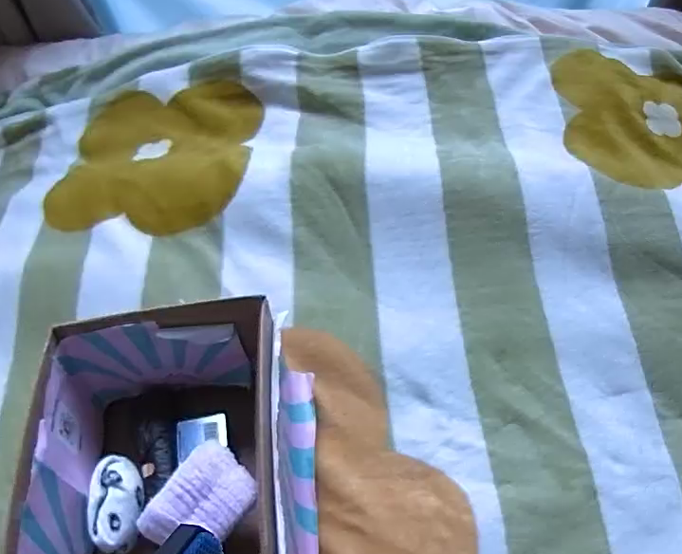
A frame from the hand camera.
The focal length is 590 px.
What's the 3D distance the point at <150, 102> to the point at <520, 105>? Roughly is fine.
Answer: 0.46m.
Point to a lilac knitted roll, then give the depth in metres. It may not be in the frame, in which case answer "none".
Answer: <200, 493>, 0.35m
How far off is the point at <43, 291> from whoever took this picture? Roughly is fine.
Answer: 0.54m.
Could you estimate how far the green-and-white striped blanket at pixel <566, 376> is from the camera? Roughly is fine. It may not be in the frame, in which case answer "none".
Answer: 0.45m.
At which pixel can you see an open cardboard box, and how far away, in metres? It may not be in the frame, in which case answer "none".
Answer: <266, 451>, 0.32m
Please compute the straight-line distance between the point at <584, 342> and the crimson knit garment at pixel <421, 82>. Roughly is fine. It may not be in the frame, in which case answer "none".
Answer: none
